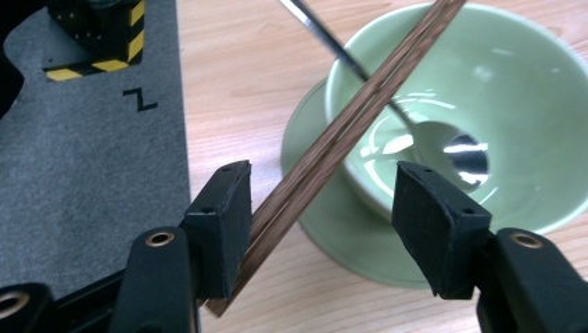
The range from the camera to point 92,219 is 0.849 meters.
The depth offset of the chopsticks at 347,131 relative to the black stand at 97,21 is -0.954 meters.
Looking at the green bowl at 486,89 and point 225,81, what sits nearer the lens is the green bowl at 486,89.
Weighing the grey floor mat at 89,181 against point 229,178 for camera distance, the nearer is point 229,178.
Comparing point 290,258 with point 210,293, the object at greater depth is point 290,258.
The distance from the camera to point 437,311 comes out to 0.164 meters.
